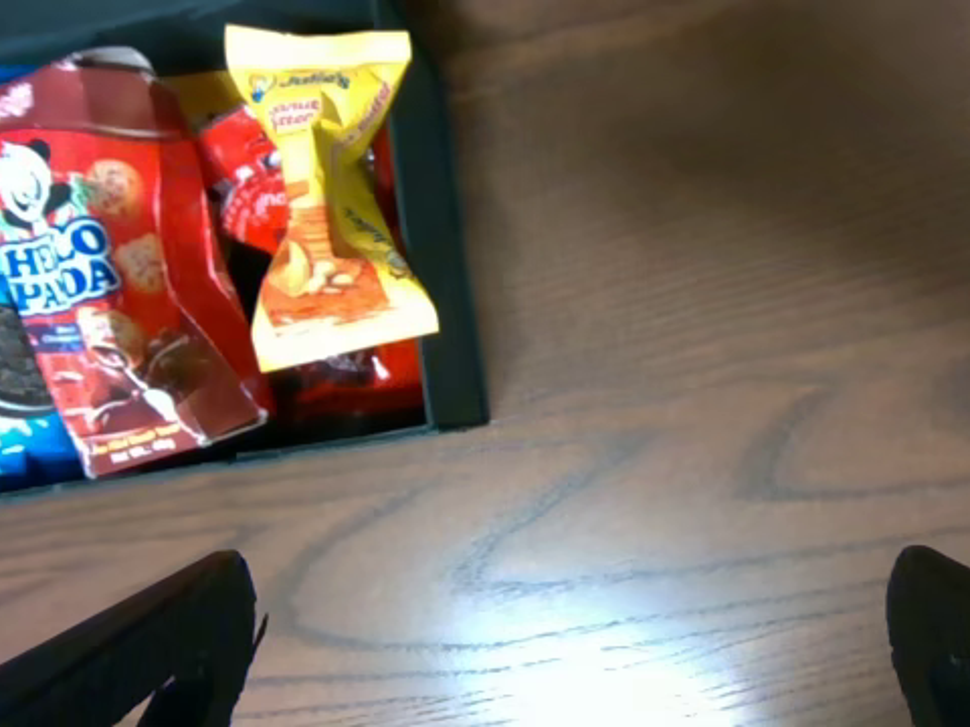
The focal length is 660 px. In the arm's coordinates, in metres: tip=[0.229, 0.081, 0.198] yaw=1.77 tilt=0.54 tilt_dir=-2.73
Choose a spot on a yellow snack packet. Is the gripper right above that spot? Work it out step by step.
Yellow snack packet: at (346, 301)
Where the gripper would land: (621, 481)
Offset right in the picture ~ -0.087 m
Offset up in the picture ~ 0.065 m
Picture right, in the arm's axes = (cos(yaw), sin(yaw)) = (cos(1.77), sin(1.77)) = (-0.198, 0.980)
Picture up, in the arm's axes = (-sin(yaw), cos(yaw)) = (-0.980, -0.198)
Move = offset right * picture right + offset up * picture up = -0.087 * (-0.198, 0.980) + 0.065 * (-0.980, -0.198) = (-0.046, -0.098) m
Target = tip + move = (0.229, 0.081) + (-0.046, -0.098) = (0.183, -0.017) m
Length of the move = sqrt((-0.046)**2 + (-0.098)**2) = 0.108 m
Lined up (within 0.02 m)? 0.108 >= 0.02, so no
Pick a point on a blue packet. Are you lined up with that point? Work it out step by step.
Blue packet: at (23, 445)
Where the gripper would land: (621, 481)
Offset right in the picture ~ -0.215 m
Offset up in the picture ~ 0.016 m
Picture right, in the arm's axes = (cos(yaw), sin(yaw)) = (cos(1.77), sin(1.77)) = (-0.198, 0.980)
Picture up, in the arm's axes = (-sin(yaw), cos(yaw)) = (-0.980, -0.198)
Move = offset right * picture right + offset up * picture up = -0.215 * (-0.198, 0.980) + 0.016 * (-0.980, -0.198) = (0.027, -0.214) m
Target = tip + move = (0.229, 0.081) + (0.027, -0.214) = (0.256, -0.133) m
Length of the move = sqrt(0.027**2 + (-0.214)**2) = 0.216 m
Lined up (within 0.02 m)? 0.216 >= 0.02, so no
